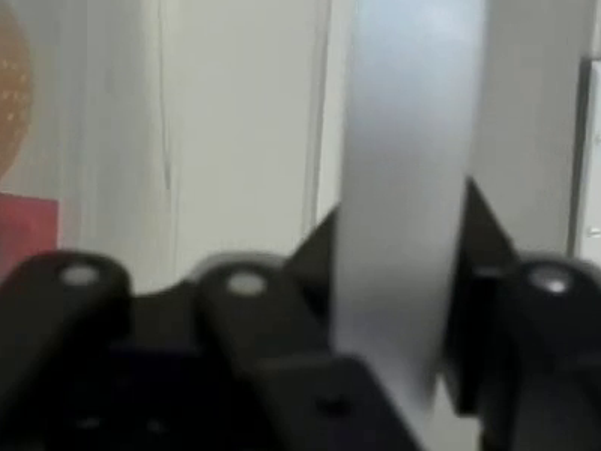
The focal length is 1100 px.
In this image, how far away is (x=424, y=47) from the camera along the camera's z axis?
0.12 metres

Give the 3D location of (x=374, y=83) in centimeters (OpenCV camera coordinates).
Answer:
(0.8, -1.6, 12.5)

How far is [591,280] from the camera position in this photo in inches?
5.29

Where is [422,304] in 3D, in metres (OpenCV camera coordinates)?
(0.014, 0.009, 0.132)

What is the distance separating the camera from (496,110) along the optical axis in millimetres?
517

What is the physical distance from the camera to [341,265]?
0.13m

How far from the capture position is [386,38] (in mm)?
123

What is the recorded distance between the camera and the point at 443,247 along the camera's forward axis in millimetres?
133

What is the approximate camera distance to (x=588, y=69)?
1.638ft

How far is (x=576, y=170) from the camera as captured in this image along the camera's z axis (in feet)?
1.71

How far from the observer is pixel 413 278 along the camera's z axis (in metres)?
0.13
